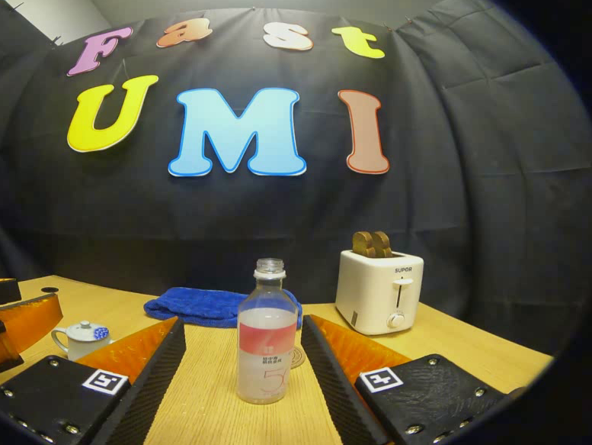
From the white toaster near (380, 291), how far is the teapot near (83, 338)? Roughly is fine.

About 0.44 m

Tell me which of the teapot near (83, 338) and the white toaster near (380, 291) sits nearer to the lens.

The teapot

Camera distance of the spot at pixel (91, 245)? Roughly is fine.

About 0.50 m

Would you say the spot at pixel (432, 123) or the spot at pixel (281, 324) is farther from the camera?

The spot at pixel (432, 123)

